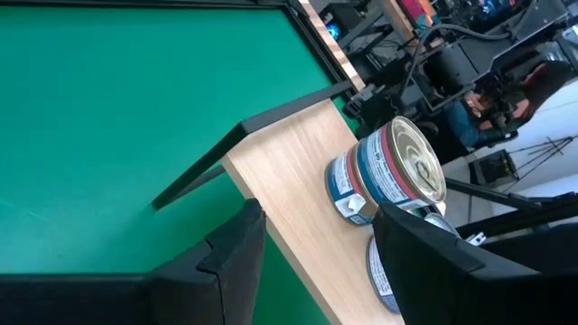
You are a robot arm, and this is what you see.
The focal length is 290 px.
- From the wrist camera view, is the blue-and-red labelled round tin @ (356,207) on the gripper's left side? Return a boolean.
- false
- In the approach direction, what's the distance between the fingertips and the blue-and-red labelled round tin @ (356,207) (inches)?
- approximately 5.9 inches
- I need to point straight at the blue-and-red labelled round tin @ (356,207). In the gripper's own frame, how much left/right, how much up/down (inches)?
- right 2.0 inches; down 3.0 inches
